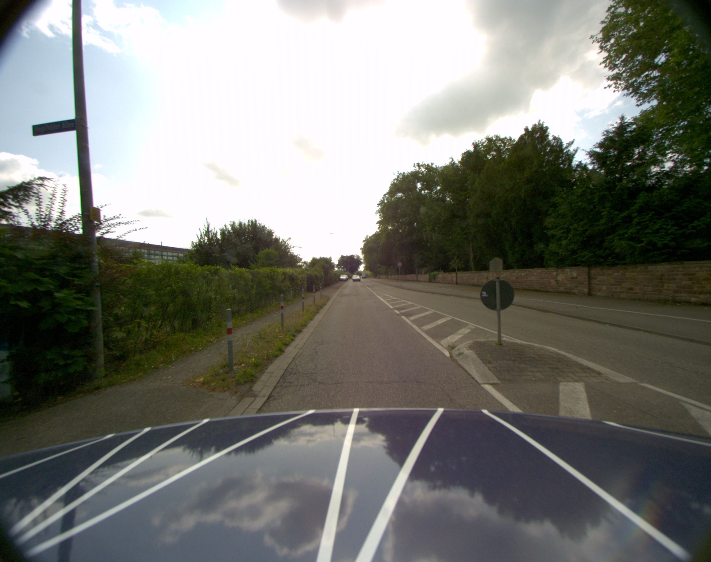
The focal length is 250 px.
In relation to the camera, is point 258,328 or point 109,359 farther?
point 258,328

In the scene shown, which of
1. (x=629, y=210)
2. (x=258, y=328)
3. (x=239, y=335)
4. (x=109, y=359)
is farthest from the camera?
(x=629, y=210)

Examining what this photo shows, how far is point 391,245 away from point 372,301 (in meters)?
39.4

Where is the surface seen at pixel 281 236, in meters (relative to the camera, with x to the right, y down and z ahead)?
(-8.96, -5.64, 29.63)

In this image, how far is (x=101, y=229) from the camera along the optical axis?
10.8ft

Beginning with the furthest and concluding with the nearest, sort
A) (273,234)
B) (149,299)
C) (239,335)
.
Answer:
(273,234), (239,335), (149,299)

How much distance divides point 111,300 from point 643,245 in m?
17.6

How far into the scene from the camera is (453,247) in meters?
43.5

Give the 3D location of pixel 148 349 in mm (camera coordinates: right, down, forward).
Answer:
(-4084, 1276, 4884)

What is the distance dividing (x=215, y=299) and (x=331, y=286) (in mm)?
27055

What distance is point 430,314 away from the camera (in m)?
9.61

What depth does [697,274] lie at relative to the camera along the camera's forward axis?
914 centimetres

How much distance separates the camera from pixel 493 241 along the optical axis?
2442cm

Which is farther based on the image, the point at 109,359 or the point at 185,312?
the point at 185,312

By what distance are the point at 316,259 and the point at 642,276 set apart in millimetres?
26899

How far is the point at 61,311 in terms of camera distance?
291cm

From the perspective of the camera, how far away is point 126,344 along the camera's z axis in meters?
4.14

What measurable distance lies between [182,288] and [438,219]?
23778 mm

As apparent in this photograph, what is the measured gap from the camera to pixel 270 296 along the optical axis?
1164 centimetres

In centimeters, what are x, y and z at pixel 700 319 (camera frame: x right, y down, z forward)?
(1039, 108, 755)

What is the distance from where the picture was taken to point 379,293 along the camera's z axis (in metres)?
20.2

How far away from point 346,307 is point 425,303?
4.10m

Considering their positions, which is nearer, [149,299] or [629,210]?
[149,299]
